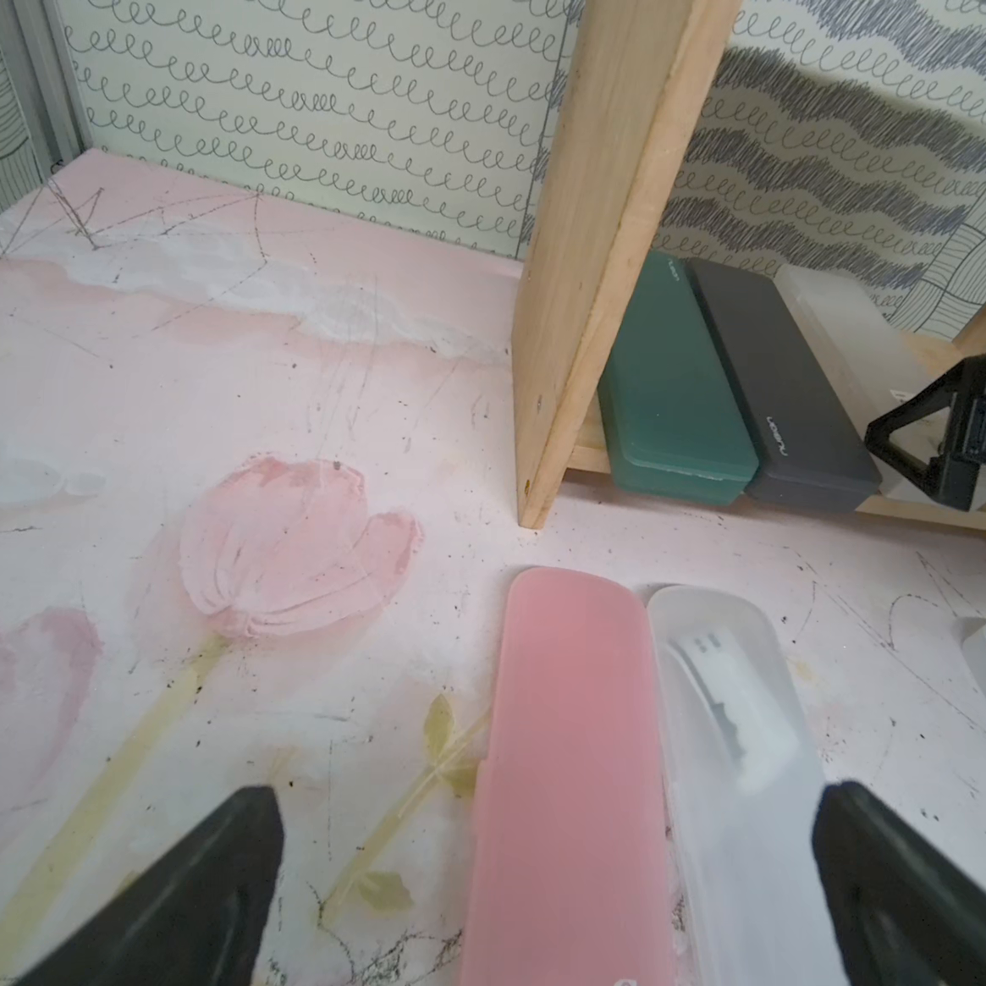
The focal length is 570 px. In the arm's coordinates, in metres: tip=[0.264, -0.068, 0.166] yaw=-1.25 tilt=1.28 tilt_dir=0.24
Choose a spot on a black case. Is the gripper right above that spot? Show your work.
Black case: at (815, 474)
Going straight down, the gripper lands at: (445, 975)
Gap right in the picture: about 0.152 m
Gap up in the picture: about 0.177 m
Picture right, in the arm's axes = (cos(yaw), sin(yaw)) = (cos(-1.25), sin(-1.25)) = (0.315, -0.949)
Picture up, in the arm's axes = (-sin(yaw), cos(yaw)) = (0.949, 0.315)
Move = gap right * picture right + gap up * picture up = 0.152 * (0.315, -0.949) + 0.177 * (0.949, 0.315) = (0.216, -0.088) m
Goal = tip + move = (0.264, -0.068) + (0.216, -0.088) = (0.480, -0.156) m
Distance to move = sqrt(0.216^2 + (-0.088)^2) = 0.233 m
Lined up (within 0.02 m)? 0.233 >= 0.02, so no
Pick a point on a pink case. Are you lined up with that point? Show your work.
Pink case: at (567, 933)
Going straight down, the gripper lands at: (445, 975)
Gap right in the picture: about 0.040 m
Gap up in the picture: about 0.010 m
Picture right, in the arm's axes = (cos(yaw), sin(yaw)) = (cos(-1.25), sin(-1.25)) = (0.315, -0.949)
Picture up, in the arm's axes = (-sin(yaw), cos(yaw)) = (0.949, 0.315)
Move = gap right * picture right + gap up * picture up = 0.040 * (0.315, -0.949) + 0.010 * (0.949, 0.315) = (0.022, -0.035) m
Goal = tip + move = (0.264, -0.068) + (0.022, -0.035) = (0.286, -0.103) m
Distance to move = sqrt(0.022^2 + (-0.035)^2) = 0.041 m
Lined up (within 0.02 m)? 0.041 >= 0.02, so no
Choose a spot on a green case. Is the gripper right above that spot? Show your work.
Green case: at (674, 425)
Going straight down, the gripper lands at: (445, 975)
Gap right in the picture: about 0.078 m
Gap up in the picture: about 0.189 m
Picture right, in the arm's axes = (cos(yaw), sin(yaw)) = (cos(-1.25), sin(-1.25)) = (0.315, -0.949)
Picture up, in the arm's axes = (-sin(yaw), cos(yaw)) = (0.949, 0.315)
Move = gap right * picture right + gap up * picture up = 0.078 * (0.315, -0.949) + 0.189 * (0.949, 0.315) = (0.204, -0.014) m
Goal = tip + move = (0.264, -0.068) + (0.204, -0.014) = (0.468, -0.082) m
Distance to move = sqrt(0.204^2 + (-0.014)^2) = 0.204 m
Lined up (within 0.02 m)? 0.204 >= 0.02, so no
